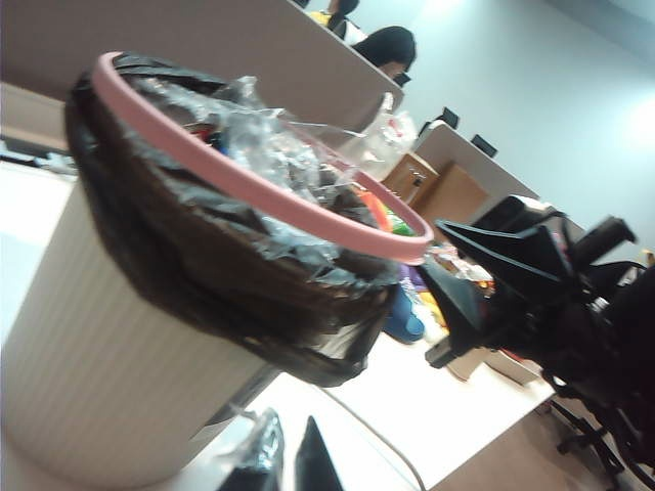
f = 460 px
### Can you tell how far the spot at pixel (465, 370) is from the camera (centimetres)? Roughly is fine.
approximately 93 centimetres

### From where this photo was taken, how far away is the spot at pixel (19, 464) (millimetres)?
approximately 337 millimetres

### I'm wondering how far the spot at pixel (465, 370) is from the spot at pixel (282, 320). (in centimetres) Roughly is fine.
approximately 76 centimetres

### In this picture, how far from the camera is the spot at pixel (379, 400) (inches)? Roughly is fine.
approximately 27 inches

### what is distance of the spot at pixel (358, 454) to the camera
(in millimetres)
approximately 576 millimetres

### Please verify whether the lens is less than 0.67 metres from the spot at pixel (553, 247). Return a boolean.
true

